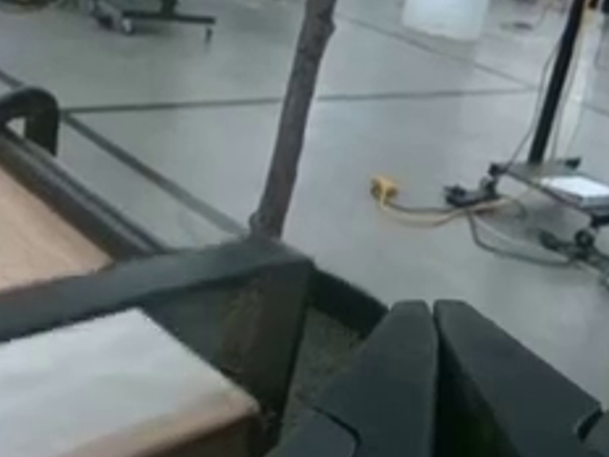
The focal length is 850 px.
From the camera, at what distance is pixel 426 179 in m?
3.521

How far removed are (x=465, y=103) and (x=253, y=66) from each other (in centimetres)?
123.6

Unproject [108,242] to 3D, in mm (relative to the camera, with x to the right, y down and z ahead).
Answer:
(-123, 8, 549)

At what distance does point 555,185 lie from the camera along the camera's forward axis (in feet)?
10.934

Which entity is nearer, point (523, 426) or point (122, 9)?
point (523, 426)

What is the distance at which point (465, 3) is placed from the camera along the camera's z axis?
5.658 m

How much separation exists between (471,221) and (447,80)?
216.8cm

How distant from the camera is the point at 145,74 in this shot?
400.9 centimetres

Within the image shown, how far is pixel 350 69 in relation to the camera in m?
5.014

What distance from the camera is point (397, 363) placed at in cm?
8.5

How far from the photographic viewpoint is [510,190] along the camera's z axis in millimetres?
3527

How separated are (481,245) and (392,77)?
2.259m

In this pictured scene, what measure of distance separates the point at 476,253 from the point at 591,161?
1.081m

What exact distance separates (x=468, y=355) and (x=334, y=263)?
254.2 centimetres

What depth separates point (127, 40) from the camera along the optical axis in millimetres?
4504

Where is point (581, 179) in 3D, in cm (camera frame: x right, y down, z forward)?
(114.3, -20.2, 345.1)

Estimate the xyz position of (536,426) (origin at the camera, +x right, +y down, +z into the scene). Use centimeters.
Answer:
(1.9, 1.6, 7.1)

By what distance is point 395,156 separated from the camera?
3.698 metres

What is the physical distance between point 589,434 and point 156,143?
3.252 metres
